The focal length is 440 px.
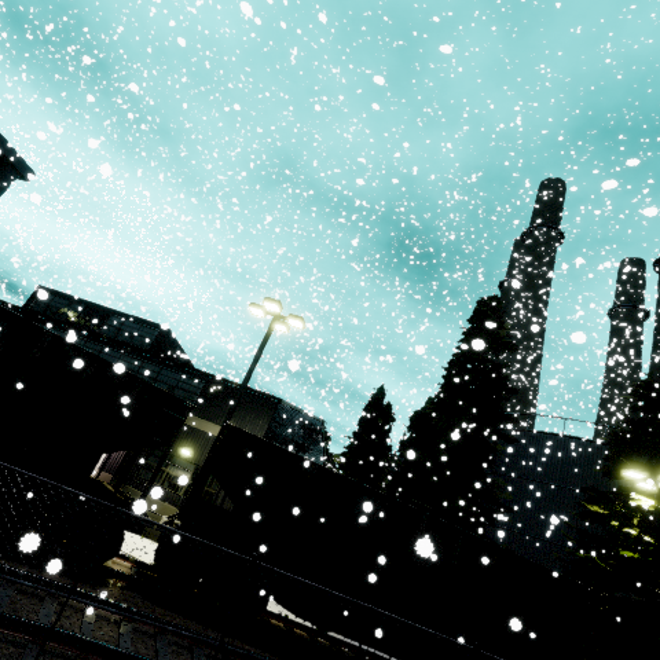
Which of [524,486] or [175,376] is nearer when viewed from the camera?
[175,376]

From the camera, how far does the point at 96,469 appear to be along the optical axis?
2252cm

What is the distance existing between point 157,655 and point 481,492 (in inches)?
789

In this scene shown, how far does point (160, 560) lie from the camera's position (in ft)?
40.9

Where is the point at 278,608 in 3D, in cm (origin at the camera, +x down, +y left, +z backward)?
(1046, 199, -1660)

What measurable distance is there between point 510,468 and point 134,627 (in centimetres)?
2534

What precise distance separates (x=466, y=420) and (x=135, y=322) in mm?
21122

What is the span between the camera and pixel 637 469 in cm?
1888

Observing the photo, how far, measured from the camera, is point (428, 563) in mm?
12375

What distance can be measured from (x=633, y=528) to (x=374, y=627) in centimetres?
1350

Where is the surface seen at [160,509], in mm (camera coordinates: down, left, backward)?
(8049, 7655, -19434)

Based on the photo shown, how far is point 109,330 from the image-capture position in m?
27.7

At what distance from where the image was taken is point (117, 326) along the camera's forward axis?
2780 centimetres

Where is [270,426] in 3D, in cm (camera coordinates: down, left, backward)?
(471, 296, -2121)

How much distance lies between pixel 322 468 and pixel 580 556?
13.8 m

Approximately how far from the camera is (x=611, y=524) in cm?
1987

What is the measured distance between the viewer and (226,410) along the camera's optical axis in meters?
21.3

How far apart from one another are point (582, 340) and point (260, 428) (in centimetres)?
1923

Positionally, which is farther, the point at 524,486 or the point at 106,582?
the point at 524,486

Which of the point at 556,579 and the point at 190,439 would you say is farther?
the point at 190,439

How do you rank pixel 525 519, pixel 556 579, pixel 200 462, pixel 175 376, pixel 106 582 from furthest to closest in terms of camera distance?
pixel 525 519, pixel 175 376, pixel 200 462, pixel 556 579, pixel 106 582

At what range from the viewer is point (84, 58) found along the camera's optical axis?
537 centimetres

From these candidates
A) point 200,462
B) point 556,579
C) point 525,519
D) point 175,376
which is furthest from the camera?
point 525,519
